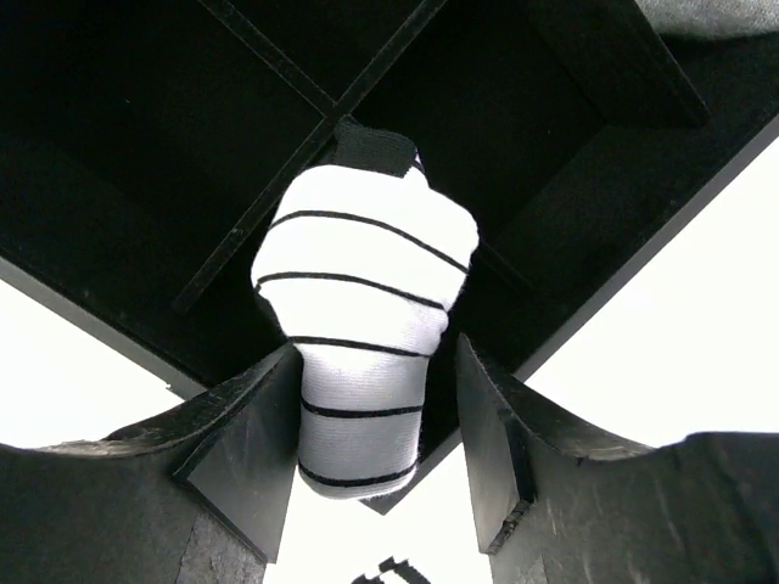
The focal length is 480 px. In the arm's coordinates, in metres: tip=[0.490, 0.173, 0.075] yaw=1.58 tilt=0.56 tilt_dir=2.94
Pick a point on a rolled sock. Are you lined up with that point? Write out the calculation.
Rolled sock: at (365, 329)
Going straight down, the gripper lands at: (382, 348)
Gap right in the image ≈ -0.006 m
Gap up in the image ≈ 0.021 m
Image right, in the arm's axes = (cos(yaw), sin(yaw)) = (cos(1.58), sin(1.58)) = (-0.009, 1.000)
Image up, in the arm's axes = (-sin(yaw), cos(yaw)) = (-1.000, -0.009)
Move = gap right * image right + gap up * image up = -0.006 * (-0.009, 1.000) + 0.021 * (-1.000, -0.009) = (-0.021, -0.006) m
Goal = tip + move = (0.490, 0.173) + (-0.021, -0.006) = (0.469, 0.167) m
Length of the move = sqrt((-0.021)^2 + (-0.006)^2) = 0.022 m
Lined up (within 0.02 m)? 0.022 >= 0.02, so no
